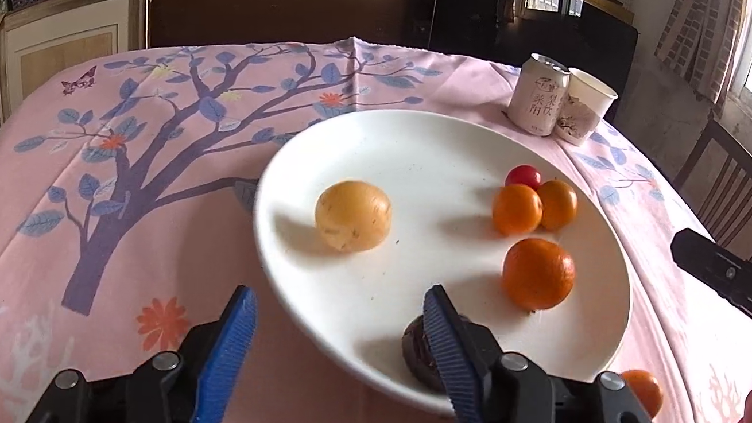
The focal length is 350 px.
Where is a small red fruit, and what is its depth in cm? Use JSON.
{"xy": [525, 175], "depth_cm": 25.3}
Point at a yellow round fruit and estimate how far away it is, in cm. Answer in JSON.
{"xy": [353, 217], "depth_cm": 18.8}
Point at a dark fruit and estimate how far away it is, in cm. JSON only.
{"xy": [416, 345], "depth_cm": 14.1}
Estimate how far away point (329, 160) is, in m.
0.255
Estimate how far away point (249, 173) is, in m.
0.262
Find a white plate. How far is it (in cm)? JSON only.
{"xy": [287, 287], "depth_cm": 15.3}
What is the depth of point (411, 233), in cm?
22.8
